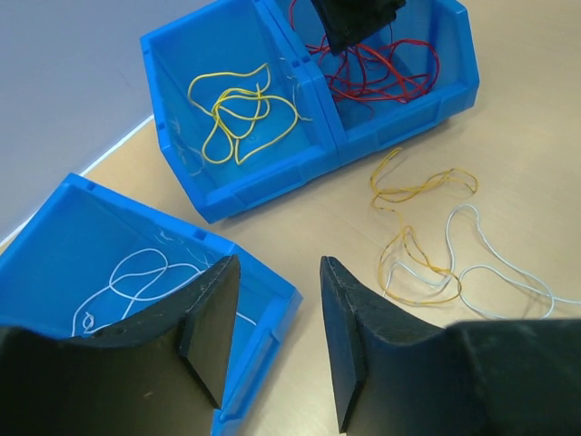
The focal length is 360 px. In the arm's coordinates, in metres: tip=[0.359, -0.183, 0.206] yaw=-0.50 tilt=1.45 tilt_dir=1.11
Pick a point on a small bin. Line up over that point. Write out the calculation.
Small bin: at (437, 22)
Where the gripper would land: (345, 354)
Offset right in the image ≈ 0.127 m
Offset up in the image ≈ 0.283 m
Image right, in the arm's axes = (cos(yaw), sin(yaw)) = (cos(-0.50), sin(-0.50)) = (0.878, -0.479)
Image up, in the arm's axes = (-sin(yaw), cos(yaw)) = (0.479, 0.878)
Move = offset right * image right + offset up * image up = 0.127 * (0.878, -0.479) + 0.283 * (0.479, 0.878) = (0.247, 0.188) m
Goal = tip + move = (0.359, -0.183) + (0.247, 0.188) = (0.606, 0.005) m
Distance to move = sqrt(0.247^2 + 0.188^2) = 0.310 m
Lined up to begin with (within 0.02 m)? 0.310 >= 0.02, so no
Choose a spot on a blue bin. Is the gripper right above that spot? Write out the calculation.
Blue bin: at (232, 35)
Where the gripper would land: (345, 354)
Offset right in the image ≈ -0.099 m
Offset up in the image ≈ 0.371 m
Image right, in the arm's axes = (cos(yaw), sin(yaw)) = (cos(-0.50), sin(-0.50)) = (0.878, -0.479)
Image up, in the arm's axes = (-sin(yaw), cos(yaw)) = (0.479, 0.878)
Move = offset right * image right + offset up * image up = -0.099 * (0.878, -0.479) + 0.371 * (0.479, 0.878) = (0.091, 0.373) m
Goal = tip + move = (0.359, -0.183) + (0.091, 0.373) = (0.450, 0.190) m
Distance to move = sqrt(0.091^2 + 0.373^2) = 0.384 m
Lined up (within 0.02 m)? 0.384 >= 0.02, so no
